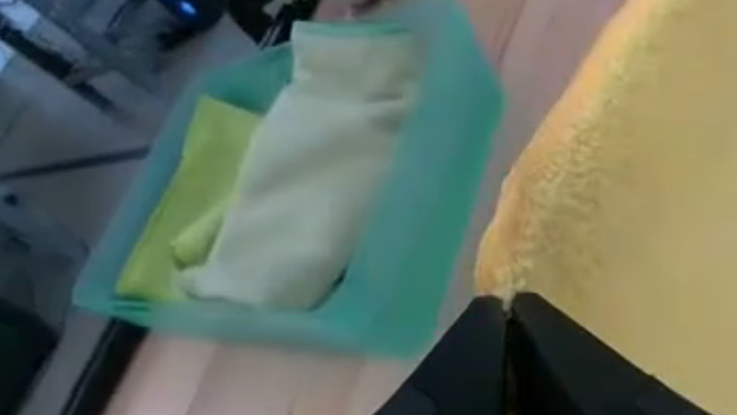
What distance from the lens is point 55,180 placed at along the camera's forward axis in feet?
11.40

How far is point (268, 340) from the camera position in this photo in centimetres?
36.9

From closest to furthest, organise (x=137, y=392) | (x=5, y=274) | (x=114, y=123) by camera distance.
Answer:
(x=137, y=392), (x=5, y=274), (x=114, y=123)

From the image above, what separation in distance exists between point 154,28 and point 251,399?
3275 mm

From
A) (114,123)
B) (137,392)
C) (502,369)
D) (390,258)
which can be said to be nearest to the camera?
(502,369)

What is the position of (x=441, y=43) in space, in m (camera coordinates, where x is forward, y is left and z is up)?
(0.337, -0.037, 0.082)

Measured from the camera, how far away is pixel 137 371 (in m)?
0.48

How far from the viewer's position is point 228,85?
494mm

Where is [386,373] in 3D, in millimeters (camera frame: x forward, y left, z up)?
(326, -9, -79)

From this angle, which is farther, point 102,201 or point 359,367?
point 102,201

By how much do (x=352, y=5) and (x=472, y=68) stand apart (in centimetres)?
23.7

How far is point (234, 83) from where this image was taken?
1.606 feet

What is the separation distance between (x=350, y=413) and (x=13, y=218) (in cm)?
302.7

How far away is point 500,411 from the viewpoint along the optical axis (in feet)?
0.23

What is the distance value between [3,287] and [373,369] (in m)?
2.93

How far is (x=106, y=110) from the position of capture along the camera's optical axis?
11.555 ft

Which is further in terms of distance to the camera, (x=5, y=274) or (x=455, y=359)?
(x=5, y=274)

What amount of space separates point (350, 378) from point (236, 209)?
0.11 m

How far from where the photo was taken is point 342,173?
1.149 feet

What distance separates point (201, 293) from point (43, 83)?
409.9 centimetres

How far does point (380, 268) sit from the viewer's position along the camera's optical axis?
0.30 m

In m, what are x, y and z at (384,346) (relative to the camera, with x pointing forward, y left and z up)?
(0.310, -0.008, -0.063)

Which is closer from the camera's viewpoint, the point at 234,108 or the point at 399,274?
the point at 399,274
